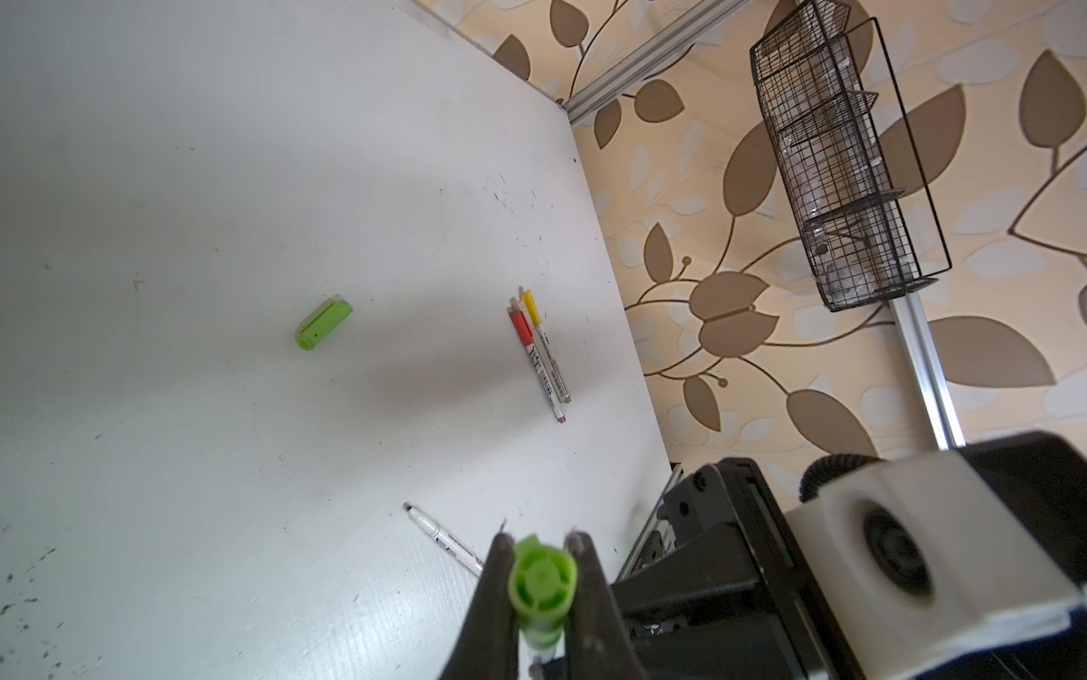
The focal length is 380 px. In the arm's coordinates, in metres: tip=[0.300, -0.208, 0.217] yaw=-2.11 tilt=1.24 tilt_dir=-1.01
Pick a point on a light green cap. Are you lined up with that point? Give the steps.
Light green cap: pixel (542, 581)
Going straight down, the gripper lands at: (241, 566)
Offset right in the image: about -0.023 m, ignoring height (the point only appears right of the landing spot because of the viewpoint)
Offset up in the image: about -0.006 m
Image right, in the arm's axes = (cos(yaw), sin(yaw)) = (cos(-2.11), sin(-2.11)) = (-0.513, -0.858)
Image up, in the arm's axes = (-sin(yaw), cos(yaw)) = (0.858, -0.513)
Move = offset right * image right + offset up * image up = -0.023 * (-0.513, -0.858) + (-0.006) * (0.858, -0.513) = (0.007, 0.023) m
Target = tip + move = (0.300, -0.208) + (0.007, 0.023) = (0.307, -0.185) m
Length of the move = sqrt(0.007^2 + 0.023^2) = 0.024 m
Lined up (within 0.02 m)? 0.024 >= 0.02, so no
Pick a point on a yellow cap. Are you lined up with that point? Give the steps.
Yellow cap: pixel (532, 306)
Going straight down, the gripper lands at: (241, 566)
Offset right in the image: about 0.208 m
Offset up in the image: about 0.258 m
Image right, in the arm's axes = (cos(yaw), sin(yaw)) = (cos(-2.11), sin(-2.11)) = (-0.513, -0.858)
Image up, in the arm's axes = (-sin(yaw), cos(yaw)) = (0.858, -0.513)
Move = offset right * image right + offset up * image up = 0.208 * (-0.513, -0.858) + 0.258 * (0.858, -0.513) = (0.115, -0.311) m
Target = tip + move = (0.300, -0.208) + (0.115, -0.311) = (0.415, -0.519) m
Length of the move = sqrt(0.115^2 + (-0.311)^2) = 0.332 m
Lined up (within 0.02 m)? 0.332 >= 0.02, so no
